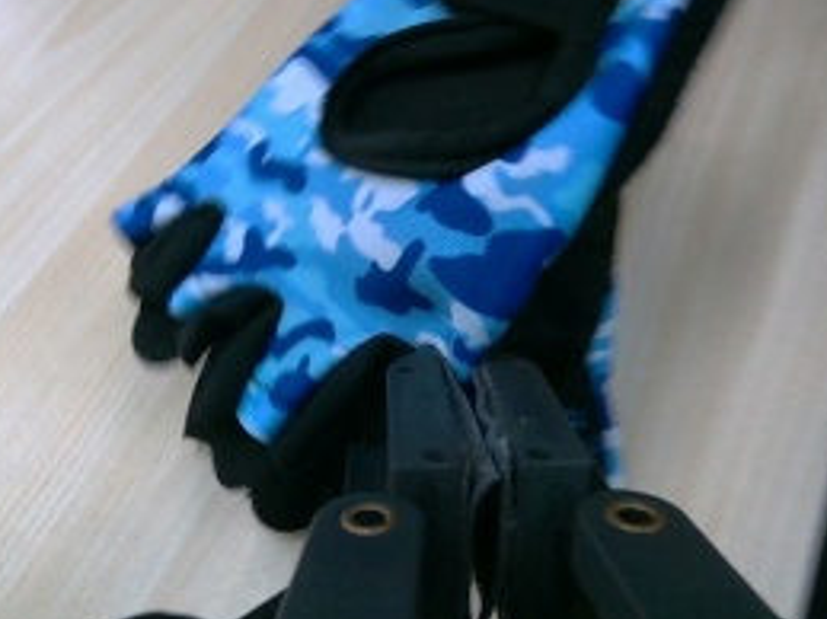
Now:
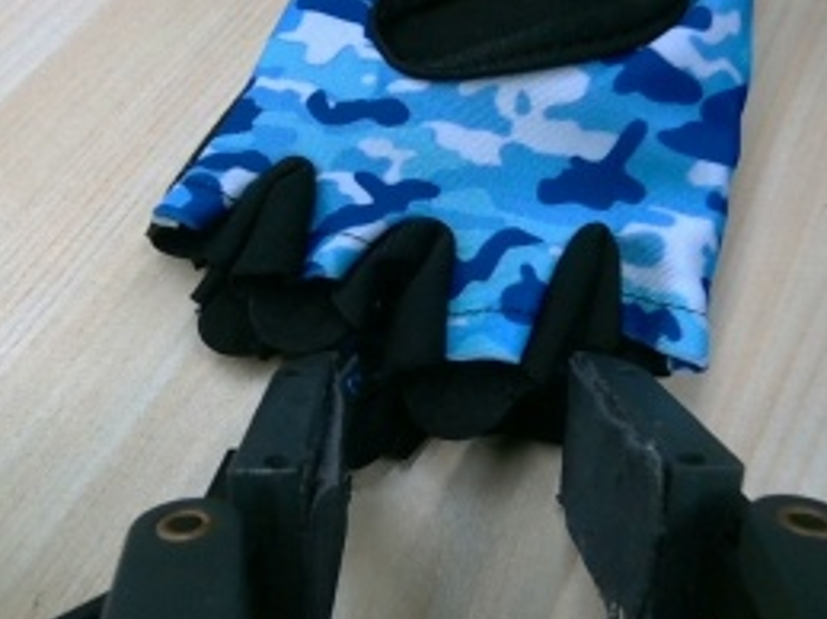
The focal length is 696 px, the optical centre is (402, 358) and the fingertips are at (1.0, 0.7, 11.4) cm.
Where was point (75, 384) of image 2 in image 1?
[94, 563]
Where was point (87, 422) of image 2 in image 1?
[106, 601]
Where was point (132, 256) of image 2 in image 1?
[134, 442]
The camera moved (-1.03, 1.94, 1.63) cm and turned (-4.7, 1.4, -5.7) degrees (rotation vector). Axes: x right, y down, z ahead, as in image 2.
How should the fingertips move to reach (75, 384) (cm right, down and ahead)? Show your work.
In image 1: (94, 563)
Lens distortion: small
Corrected for the turn = (94, 563) rotated by (4.7, -1.4, 5.7) degrees = (63, 472)
Disparity in y = 472 − 384 = 88 px
Pixels from centre = 472 − 358 = 114 px
Depth = (focal length × move down − pixels from centre × move ahead) ÷ disparity = (696 × 1.94 − 114 × 1.63) ÷ 88 = (1350.24 − 185.82) ÷ 88 = 1164.42 ÷ 88 = 13.2 cm
Right of the camera = (x − centre x) × depth ÷ focal length = (75 − 402) × 13.2 ÷ 696 = -6.2 cm
Down from the camera = (y − centre y) × depth ÷ focal length = (384 − 358) × 13.2 ÷ 696 = 0.5 cm
From the fingertips = (right, down, depth) − fingertips = (-6.2, 0.5, 13.2) − (1.0, 0.7, 11.4) = (-7.2, -0.2, 1.8) cm
Between the fingers? no
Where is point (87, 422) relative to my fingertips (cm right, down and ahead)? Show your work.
In image 1: (106, 601)
Lens distortion: small
Corrected for the turn = (106, 601) rotated by (4.7, -1.4, 5.7) degrees = (73, 510)
Disparity in y = 510 − 422 = 88 px
Pixels from centre = 510 − 358 = 152 px
Depth = (focal length × move down − pixels from centre × move ahead) ÷ disparity = (696 × 1.94 − 152 × 1.63) ÷ 88 = (1350.24 − 247.76) ÷ 88 = 1102.48 ÷ 88 = 12.5 cm
Right of the camera = (x − centre x) × depth ÷ focal length = (87 − 402) × 12.5 ÷ 696 = -5.7 cm
Down from the camera = (y − centre y) × depth ÷ focal length = (422 − 358) × 12.5 ÷ 696 = 1.1 cm
From the fingertips = (right, down, depth) − fingertips = (-5.7, 1.1, 12.5) − (1.0, 0.7, 11.4) = (-6.7, 0.4, 1.1) cm
Between the fingers? no
